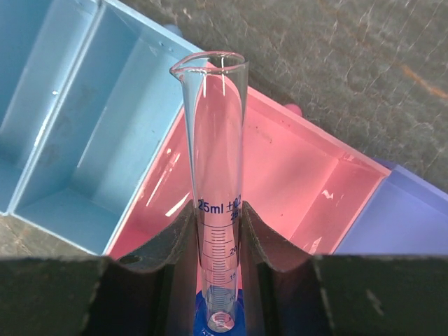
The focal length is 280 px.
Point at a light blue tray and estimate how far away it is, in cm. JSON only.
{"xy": [119, 103], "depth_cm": 24.9}
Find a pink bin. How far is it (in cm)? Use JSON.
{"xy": [309, 183], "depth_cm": 26.5}
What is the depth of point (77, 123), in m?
0.217
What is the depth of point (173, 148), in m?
0.253
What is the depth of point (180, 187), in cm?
26.6
